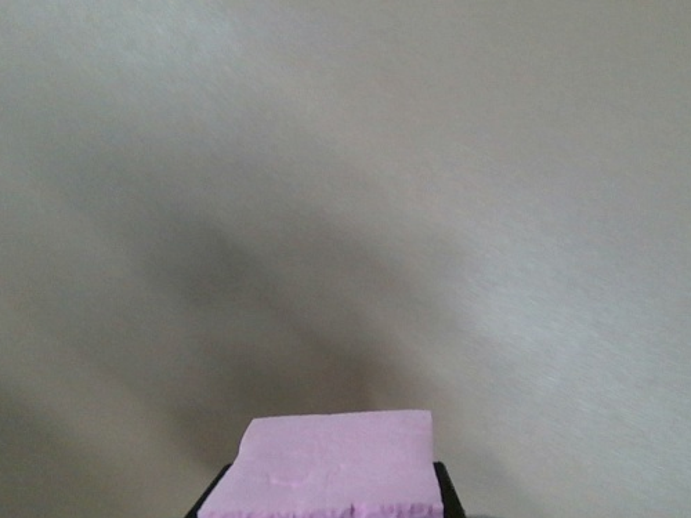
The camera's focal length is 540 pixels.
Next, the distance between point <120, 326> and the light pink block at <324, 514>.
About 161 millimetres.
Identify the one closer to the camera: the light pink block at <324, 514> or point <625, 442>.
The light pink block at <324, 514>.
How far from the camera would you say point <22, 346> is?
About 250 millimetres.
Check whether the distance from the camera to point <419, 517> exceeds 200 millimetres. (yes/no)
No.
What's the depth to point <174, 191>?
About 244 millimetres.
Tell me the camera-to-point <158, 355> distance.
About 242 millimetres.
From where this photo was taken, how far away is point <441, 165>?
About 230 millimetres.
